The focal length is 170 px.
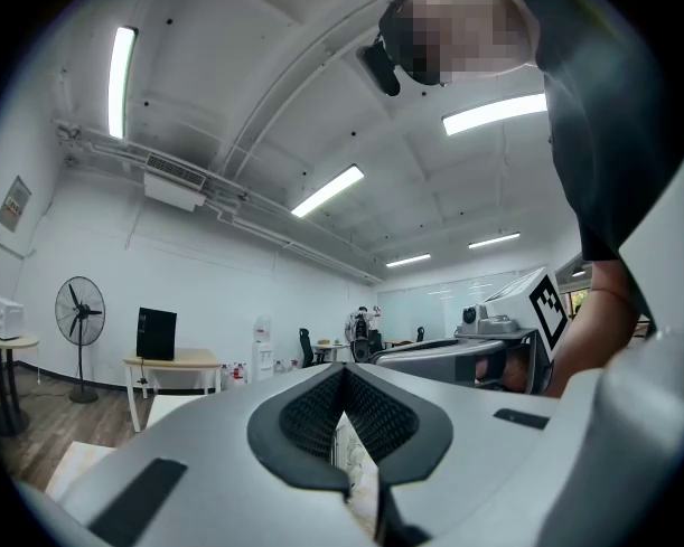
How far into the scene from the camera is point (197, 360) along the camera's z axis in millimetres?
1395

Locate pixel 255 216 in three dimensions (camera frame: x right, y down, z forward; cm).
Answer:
(-159.9, -107.3, 287.6)

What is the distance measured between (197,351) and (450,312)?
5.39m

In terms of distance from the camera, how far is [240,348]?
8.125 feet

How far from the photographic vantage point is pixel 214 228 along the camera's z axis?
8.292 feet

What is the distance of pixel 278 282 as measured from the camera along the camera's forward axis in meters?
3.29

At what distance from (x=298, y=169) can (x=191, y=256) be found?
7.418 feet

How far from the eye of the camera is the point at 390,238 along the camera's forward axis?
4.86 m

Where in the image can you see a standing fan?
(81, 316)

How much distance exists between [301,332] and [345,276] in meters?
2.19

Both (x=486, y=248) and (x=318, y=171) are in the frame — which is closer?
(x=318, y=171)

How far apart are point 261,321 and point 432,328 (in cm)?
423.7

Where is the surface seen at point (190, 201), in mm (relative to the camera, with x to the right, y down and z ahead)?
(-2252, -1092, 1926)

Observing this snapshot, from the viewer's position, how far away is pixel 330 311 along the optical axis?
4.17 m

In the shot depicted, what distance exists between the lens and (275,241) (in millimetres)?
3068

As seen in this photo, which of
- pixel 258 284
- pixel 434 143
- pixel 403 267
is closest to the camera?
pixel 434 143

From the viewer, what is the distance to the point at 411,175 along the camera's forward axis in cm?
267.9

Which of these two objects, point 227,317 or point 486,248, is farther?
point 486,248
